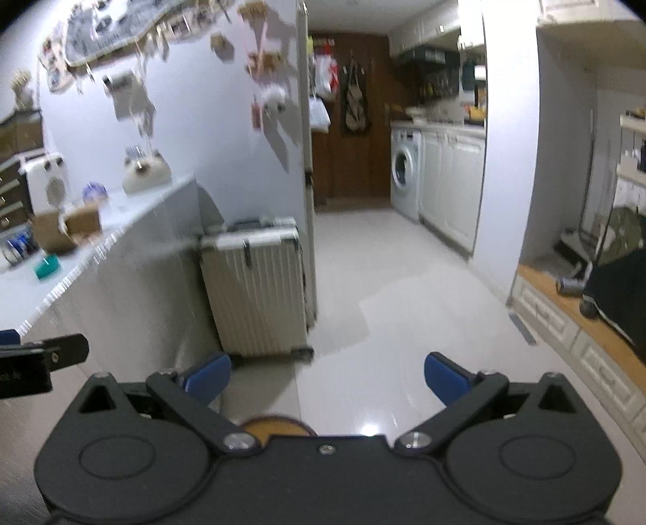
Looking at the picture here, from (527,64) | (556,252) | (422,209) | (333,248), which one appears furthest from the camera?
(422,209)

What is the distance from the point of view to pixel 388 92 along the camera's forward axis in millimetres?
2698

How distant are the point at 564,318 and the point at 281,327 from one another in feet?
4.02

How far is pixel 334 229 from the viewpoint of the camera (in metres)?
2.54

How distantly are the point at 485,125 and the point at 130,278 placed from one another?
1.80m

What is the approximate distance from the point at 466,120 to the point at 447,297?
1.15 metres

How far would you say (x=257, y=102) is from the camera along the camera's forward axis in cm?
89.7

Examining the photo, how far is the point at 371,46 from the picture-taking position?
8.000 ft

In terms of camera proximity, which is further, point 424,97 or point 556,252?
point 424,97

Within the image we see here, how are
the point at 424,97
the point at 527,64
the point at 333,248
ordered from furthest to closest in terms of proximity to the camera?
1. the point at 424,97
2. the point at 333,248
3. the point at 527,64

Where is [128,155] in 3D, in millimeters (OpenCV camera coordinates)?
(-781, -484, 890)

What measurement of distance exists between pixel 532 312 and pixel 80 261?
1668mm

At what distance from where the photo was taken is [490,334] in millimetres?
1266

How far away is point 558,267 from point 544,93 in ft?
2.88

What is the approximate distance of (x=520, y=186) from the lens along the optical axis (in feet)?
4.01

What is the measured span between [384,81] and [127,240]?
3119 millimetres

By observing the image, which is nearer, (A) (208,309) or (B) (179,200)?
(B) (179,200)

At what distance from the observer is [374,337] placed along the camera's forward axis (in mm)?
1319

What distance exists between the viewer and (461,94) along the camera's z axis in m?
2.15

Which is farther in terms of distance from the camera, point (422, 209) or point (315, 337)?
point (422, 209)

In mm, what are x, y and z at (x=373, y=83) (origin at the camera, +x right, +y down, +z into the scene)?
(449, -2064, 2639)

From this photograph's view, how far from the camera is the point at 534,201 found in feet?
3.84

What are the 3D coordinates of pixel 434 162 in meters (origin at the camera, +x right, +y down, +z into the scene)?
(0.796, -0.913, 2.091)
